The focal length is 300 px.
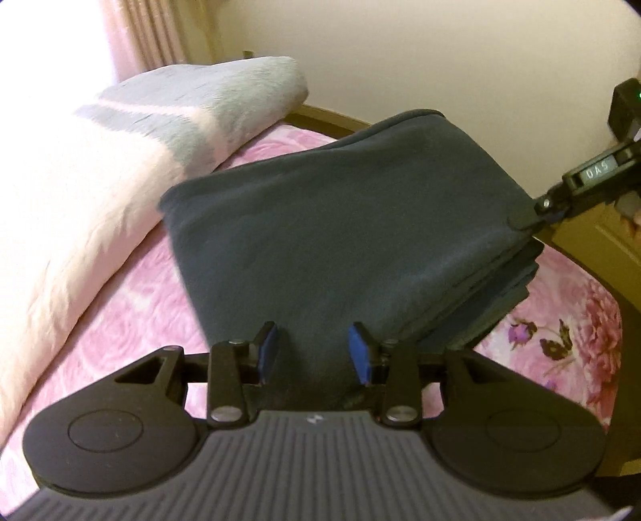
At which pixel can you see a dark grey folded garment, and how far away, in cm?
(341,241), 21.7 cm

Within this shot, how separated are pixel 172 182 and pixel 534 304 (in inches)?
22.75

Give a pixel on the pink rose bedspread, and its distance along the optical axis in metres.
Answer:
[140,301], 0.408 metres

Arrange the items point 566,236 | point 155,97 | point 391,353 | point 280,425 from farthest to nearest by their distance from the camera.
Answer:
point 566,236 > point 155,97 > point 391,353 > point 280,425

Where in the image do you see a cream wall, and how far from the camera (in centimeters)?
[441,52], 92.1 centimeters

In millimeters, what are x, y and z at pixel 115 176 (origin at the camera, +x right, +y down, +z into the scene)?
(-319, -131, 396)

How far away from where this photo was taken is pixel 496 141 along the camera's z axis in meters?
1.057

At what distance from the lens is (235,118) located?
1.633ft

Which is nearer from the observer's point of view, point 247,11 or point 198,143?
point 198,143

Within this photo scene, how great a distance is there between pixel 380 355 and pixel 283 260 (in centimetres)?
12.5

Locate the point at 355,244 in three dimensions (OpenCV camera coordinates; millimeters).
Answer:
(29, -10, 215)

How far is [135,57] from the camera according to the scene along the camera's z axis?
103.9 cm

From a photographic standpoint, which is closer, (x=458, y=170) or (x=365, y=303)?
(x=365, y=303)

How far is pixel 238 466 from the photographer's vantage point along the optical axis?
0.047 m

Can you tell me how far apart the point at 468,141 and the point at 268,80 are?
0.458 metres

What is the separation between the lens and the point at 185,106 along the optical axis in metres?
0.484

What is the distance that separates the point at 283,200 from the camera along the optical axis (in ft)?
0.767

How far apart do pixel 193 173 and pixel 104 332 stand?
0.298 m

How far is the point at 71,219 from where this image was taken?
1.191 ft

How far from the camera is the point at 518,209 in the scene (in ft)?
0.731
